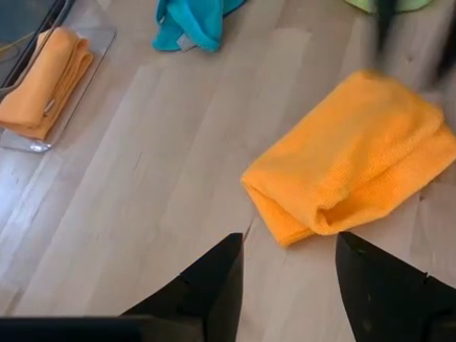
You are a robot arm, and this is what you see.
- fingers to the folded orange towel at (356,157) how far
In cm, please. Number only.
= 17.5
